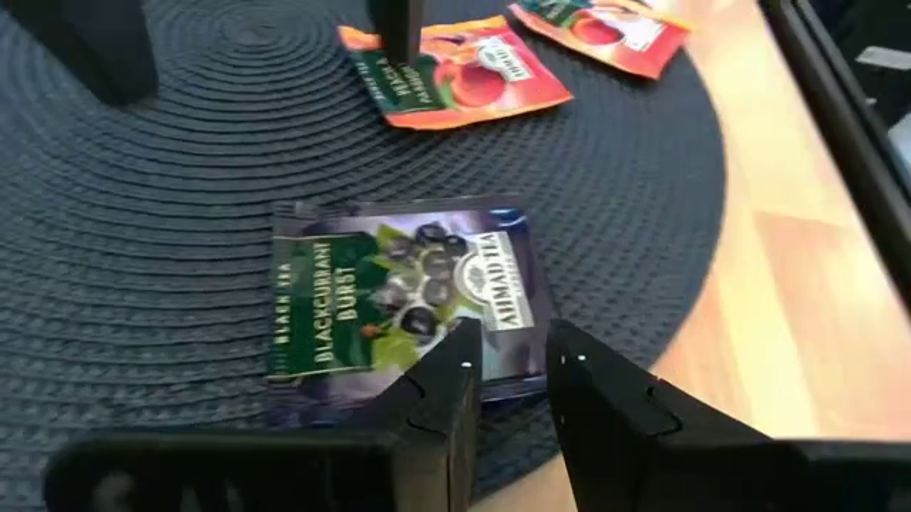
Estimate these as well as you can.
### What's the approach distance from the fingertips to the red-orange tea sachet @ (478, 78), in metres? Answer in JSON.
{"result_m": 0.102}

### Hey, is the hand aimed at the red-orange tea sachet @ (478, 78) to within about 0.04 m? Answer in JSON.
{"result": false}

